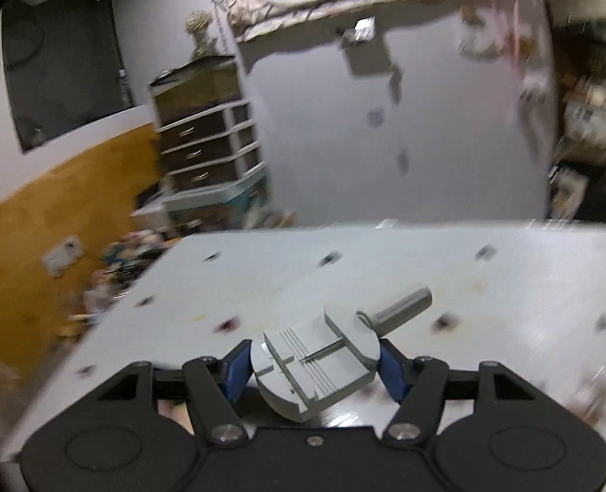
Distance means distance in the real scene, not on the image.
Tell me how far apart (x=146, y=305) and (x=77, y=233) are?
742 mm

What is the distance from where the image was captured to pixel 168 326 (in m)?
0.431

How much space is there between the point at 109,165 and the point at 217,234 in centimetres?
78.7

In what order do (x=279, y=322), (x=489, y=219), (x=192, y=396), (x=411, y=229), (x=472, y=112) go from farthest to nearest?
1. (x=489, y=219)
2. (x=472, y=112)
3. (x=411, y=229)
4. (x=279, y=322)
5. (x=192, y=396)

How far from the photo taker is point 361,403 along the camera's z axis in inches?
10.34

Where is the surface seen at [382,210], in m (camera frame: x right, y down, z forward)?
(0.305, -0.139, 1.135)

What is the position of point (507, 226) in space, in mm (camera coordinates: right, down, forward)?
(371, -43, 460)

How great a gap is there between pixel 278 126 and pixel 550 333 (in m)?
1.092

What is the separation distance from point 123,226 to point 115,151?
330mm

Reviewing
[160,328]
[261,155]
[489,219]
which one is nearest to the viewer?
[160,328]

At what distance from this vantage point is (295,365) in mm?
114

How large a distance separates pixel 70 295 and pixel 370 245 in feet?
3.508

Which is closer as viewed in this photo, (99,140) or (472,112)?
(472,112)

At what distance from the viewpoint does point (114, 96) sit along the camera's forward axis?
1110 millimetres

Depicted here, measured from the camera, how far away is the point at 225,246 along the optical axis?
0.624 metres

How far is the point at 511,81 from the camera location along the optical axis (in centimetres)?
71.3

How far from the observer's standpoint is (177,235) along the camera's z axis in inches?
44.16

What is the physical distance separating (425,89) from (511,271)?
0.753 meters

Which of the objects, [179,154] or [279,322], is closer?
[279,322]

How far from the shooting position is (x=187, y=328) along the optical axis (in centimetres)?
41.7

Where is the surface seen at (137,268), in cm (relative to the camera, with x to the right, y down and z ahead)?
(-55.5, 6.6, 90.2)

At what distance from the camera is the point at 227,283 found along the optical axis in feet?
1.644

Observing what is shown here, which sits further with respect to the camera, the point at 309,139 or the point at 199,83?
the point at 309,139
